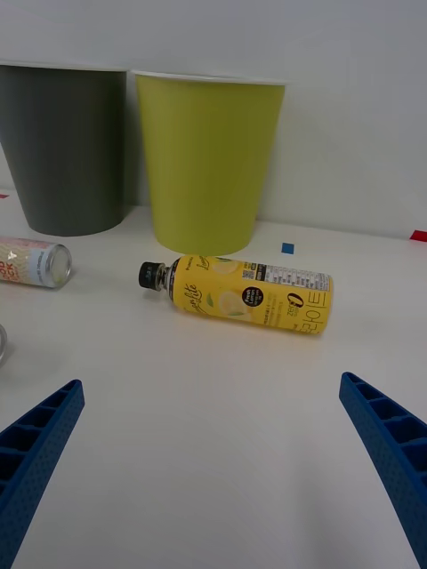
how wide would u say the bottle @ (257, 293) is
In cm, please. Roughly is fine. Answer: 6 centimeters
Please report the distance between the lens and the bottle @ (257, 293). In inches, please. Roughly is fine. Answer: 14 inches
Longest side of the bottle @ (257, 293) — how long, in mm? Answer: 205 millimeters
